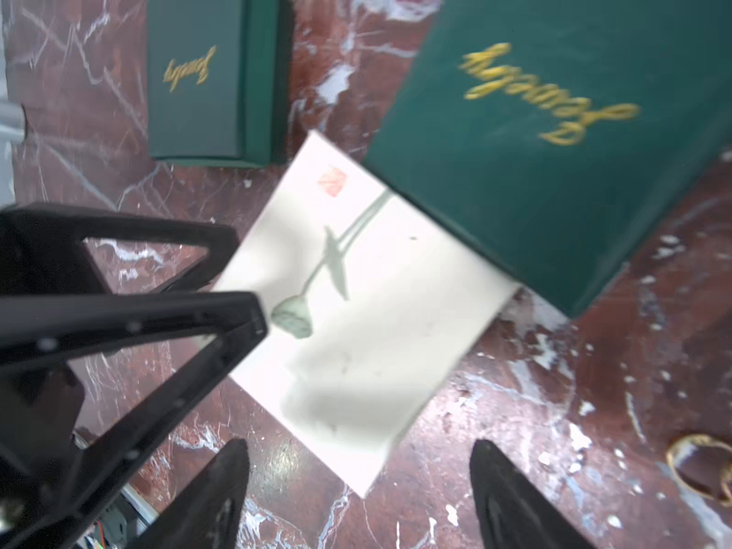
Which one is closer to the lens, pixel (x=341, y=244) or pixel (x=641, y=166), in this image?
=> pixel (x=641, y=166)
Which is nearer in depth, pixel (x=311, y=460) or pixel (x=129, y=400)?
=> pixel (x=311, y=460)
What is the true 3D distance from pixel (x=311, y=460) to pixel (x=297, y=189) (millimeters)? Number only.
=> 154
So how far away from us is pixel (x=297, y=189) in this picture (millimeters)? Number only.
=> 112
